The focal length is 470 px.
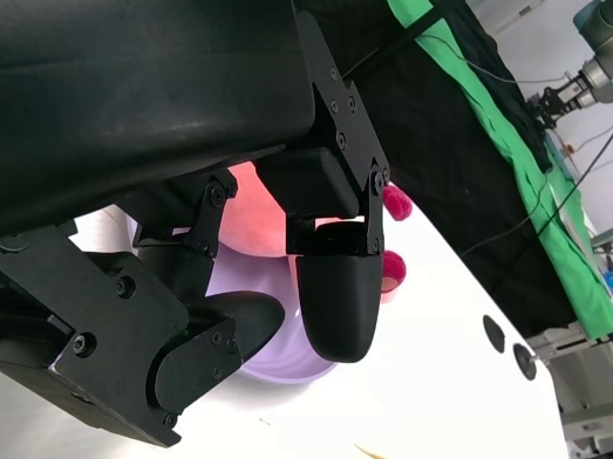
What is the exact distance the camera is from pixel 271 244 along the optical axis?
302 millimetres

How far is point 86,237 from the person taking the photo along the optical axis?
0.251 meters

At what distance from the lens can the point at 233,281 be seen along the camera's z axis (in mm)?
313

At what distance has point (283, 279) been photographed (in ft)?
1.147

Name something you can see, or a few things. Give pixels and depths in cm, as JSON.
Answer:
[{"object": "doll", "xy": [261, 218], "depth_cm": 29.4}]

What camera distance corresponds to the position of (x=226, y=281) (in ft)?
1.011

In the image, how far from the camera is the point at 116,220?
271mm
